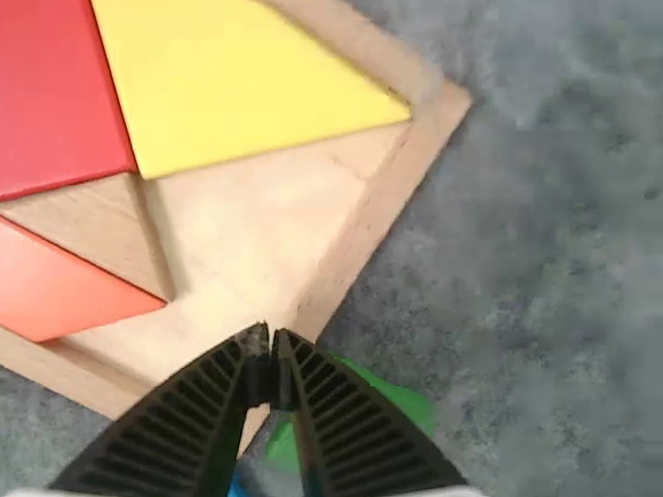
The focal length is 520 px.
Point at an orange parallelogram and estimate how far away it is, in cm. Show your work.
Position in the image: (29, 281)
Edge pixels: (14, 331), (56, 246)
Span in pixels = √((56 - 14)² + (331 - 246)²) = 95 px
Real span ≈ 2.6 cm
Depth = focal length × real span / span in pixels = 520 × 2.6 / 95 = 14.2 cm
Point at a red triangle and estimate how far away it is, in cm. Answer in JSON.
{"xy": [17, 98], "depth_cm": 12.3}
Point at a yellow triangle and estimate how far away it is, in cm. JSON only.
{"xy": [230, 87], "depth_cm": 12.7}
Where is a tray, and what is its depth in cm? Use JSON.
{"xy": [389, 178], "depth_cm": 13.4}
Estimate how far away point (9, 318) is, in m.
0.134
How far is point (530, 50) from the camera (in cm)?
13.9
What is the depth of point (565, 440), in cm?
16.3
